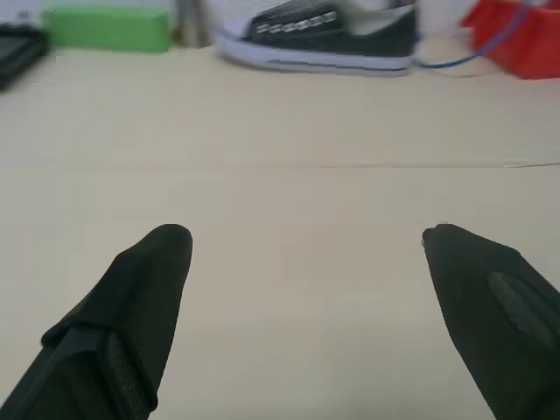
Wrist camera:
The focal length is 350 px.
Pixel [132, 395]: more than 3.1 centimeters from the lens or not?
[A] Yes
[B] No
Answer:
[A] Yes
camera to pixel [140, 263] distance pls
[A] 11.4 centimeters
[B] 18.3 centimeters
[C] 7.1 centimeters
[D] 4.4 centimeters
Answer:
[C] 7.1 centimeters
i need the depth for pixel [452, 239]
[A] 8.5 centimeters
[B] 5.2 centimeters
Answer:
[A] 8.5 centimeters
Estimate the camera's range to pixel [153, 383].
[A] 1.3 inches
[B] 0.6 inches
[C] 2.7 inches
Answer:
[C] 2.7 inches
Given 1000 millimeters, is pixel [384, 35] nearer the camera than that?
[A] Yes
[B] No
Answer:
[A] Yes
